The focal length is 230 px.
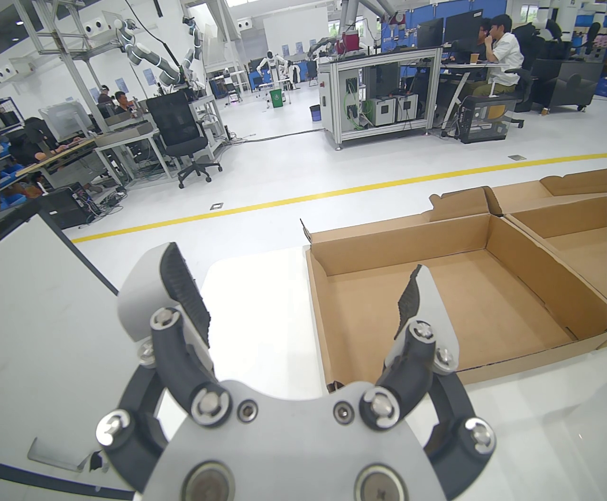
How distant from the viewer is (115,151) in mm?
3276

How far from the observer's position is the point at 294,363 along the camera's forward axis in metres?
0.314

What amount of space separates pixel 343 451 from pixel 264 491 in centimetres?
2.0

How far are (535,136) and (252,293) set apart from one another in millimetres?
3815

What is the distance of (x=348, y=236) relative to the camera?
0.388m

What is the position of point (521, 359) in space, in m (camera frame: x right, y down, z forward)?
(0.234, 0.109, 0.217)

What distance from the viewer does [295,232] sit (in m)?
1.800

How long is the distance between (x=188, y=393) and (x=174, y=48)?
545.6 centimetres

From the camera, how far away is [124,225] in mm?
2468

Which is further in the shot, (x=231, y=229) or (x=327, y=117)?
(x=327, y=117)

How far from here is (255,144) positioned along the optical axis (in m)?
3.917

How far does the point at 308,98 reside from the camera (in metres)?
5.537

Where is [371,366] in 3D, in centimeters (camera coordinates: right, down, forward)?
(9.3, 14.0, 27.9)

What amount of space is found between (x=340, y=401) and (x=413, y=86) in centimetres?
411.9

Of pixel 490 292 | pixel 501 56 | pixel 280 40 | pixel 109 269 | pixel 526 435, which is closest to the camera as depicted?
pixel 526 435

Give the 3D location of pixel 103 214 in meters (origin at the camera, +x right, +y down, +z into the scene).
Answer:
(-2.466, -0.507, 2.794)

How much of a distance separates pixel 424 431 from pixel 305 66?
23.810ft

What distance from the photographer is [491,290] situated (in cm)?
32.7

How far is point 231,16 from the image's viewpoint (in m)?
4.678

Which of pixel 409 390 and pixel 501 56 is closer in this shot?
pixel 409 390

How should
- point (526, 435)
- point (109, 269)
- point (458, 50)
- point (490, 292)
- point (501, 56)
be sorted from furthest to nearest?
point (458, 50)
point (501, 56)
point (109, 269)
point (490, 292)
point (526, 435)

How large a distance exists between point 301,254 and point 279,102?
650.0 cm
